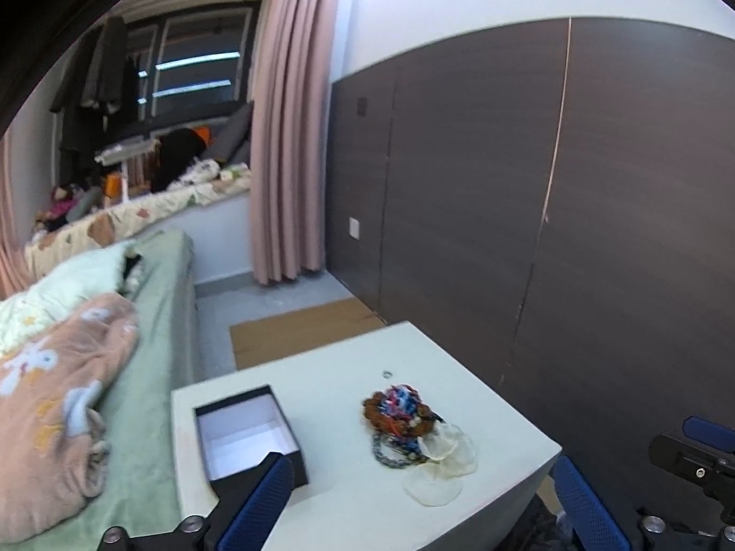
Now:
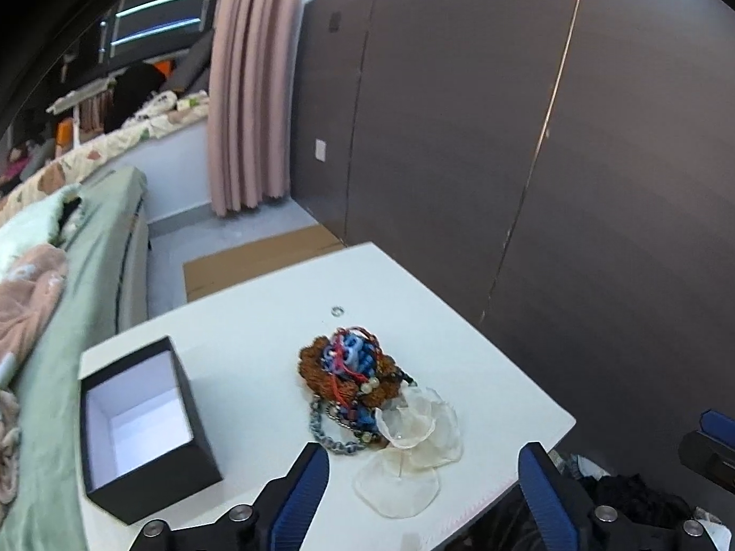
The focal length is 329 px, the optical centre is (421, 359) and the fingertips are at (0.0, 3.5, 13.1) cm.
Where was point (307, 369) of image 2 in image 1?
[370, 412]
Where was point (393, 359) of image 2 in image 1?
[428, 407]
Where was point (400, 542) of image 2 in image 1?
[434, 521]
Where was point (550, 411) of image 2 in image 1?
[541, 441]
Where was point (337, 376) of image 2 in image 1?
[392, 417]
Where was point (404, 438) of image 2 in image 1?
[437, 455]
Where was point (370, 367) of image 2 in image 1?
[414, 411]
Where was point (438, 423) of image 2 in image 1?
[459, 445]
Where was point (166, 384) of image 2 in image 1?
[261, 420]
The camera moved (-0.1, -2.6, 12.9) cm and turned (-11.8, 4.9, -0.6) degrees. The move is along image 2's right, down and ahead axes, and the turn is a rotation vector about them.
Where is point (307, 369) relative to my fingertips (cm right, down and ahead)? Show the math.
In image 1: (370, 412)
Lens distortion: too large to triangulate
Depth by eye: about 26.2 cm
Right of the camera: about -9.5 cm
Down from the camera: about 0.8 cm
From the fingertips = (right, down, depth) - fingertips = (-9.5, 0.8, 26.2) - (0.0, 3.5, 13.1) = (-9.5, -2.7, 13.1) cm
Between the fingers? no
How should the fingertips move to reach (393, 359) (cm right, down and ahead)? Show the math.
In image 1: (428, 407)
Lens distortion: small
Corrected for the turn = (428, 407) rotated by (11.8, -4.9, 0.6) degrees = (400, 339)
Shift in y = 339 - 359 = -20 px
Pixels from centre = 339 - 359 = -20 px
Depth = (focal length * move down - pixels from centre * move ahead) / shift = (329 * (-2.6) - (-20) * 12.9) / (-20) = (-855.4 - (-258)) / (-20) = -597.4 / (-20) = 29.9 cm
Right of the camera = (x - centre x) * depth / focal length = (393 - 421) * 29.9 / 329 = -2.5 cm
Down from the camera = (y - centre y) * depth / focal length = (359 - 359) * 29.9 / 329 = 0.0 cm
From the fingertips = (right, down, depth) - fingertips = (-2.5, 0.0, 29.9) - (0.0, 3.5, 13.1) = (-2.5, -3.5, 16.8) cm
Between the fingers? no
